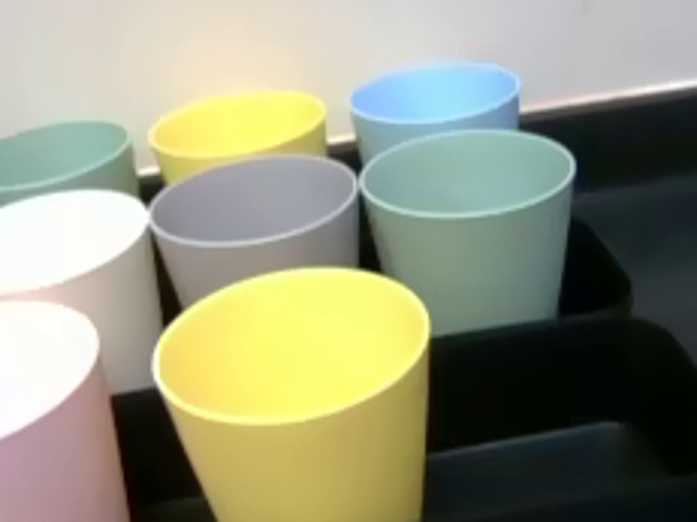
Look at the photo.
further back: the black tray at <647, 454> or the spot at pixel <236, 426>: the black tray at <647, 454>
distance to the spot at pixel <607, 134> minus distance to the spot at pixel <107, 173>: 2.8 inches
the spot at pixel <194, 52> → the spot at pixel <31, 179> length: 4.1 inches
the spot at pixel <194, 52> distance from lens: 20.0 inches
depth of the spot at pixel <31, 179>: 19.2 inches
the spot at pixel <146, 221> z-depth: 14.9 inches
the spot at pixel <327, 143> camera range: 20.5 inches
